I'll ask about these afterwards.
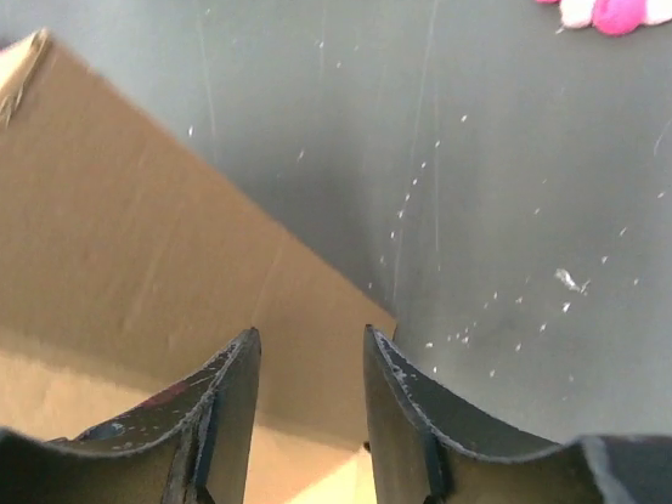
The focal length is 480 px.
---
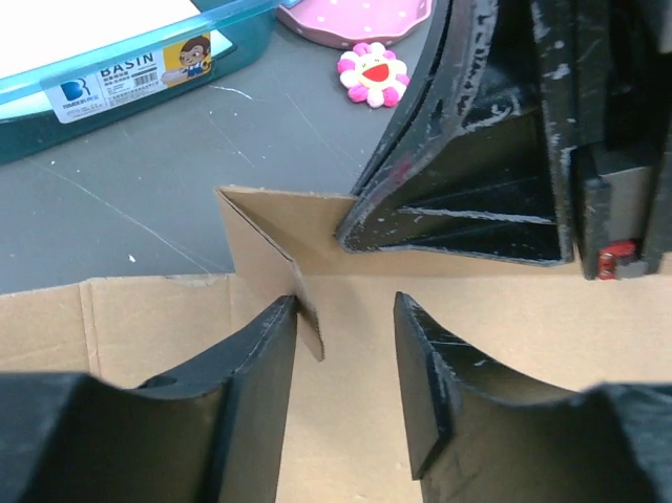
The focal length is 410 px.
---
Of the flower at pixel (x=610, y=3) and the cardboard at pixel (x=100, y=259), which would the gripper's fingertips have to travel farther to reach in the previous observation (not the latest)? the flower
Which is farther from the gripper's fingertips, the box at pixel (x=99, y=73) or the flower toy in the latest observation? the flower toy
